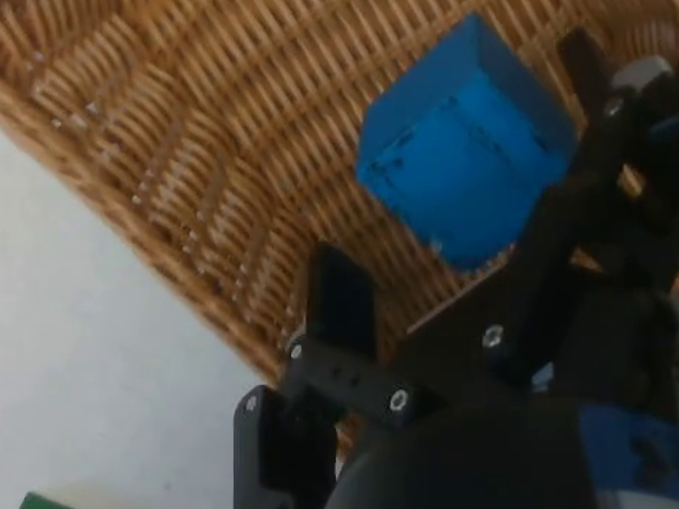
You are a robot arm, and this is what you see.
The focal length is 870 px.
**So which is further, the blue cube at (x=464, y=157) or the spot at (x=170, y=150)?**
the spot at (x=170, y=150)

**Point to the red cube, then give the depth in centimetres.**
red cube not visible

